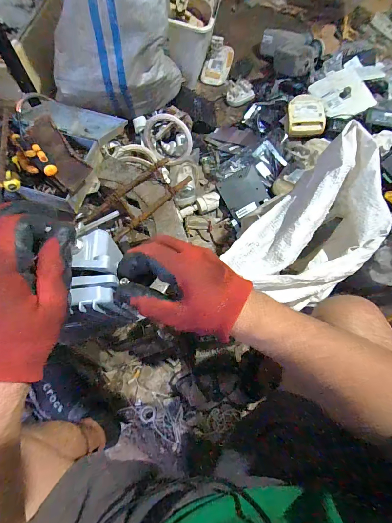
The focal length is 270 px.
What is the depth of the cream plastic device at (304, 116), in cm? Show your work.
Opposite edges: (306, 94), (306, 137)
True size ~ 15.5 cm
Apparent size = 137 - 94 = 43 px
Depth = focal length * true size / apparent size = 270 * 15.5 / 43 = 97.3 cm
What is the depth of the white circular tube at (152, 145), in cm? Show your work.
Opposite edges: (168, 113), (168, 165)
True size ~ 17.9 cm
Apparent size = 165 - 113 = 52 px
Depth = focal length * true size / apparent size = 270 * 17.9 / 52 = 92.9 cm
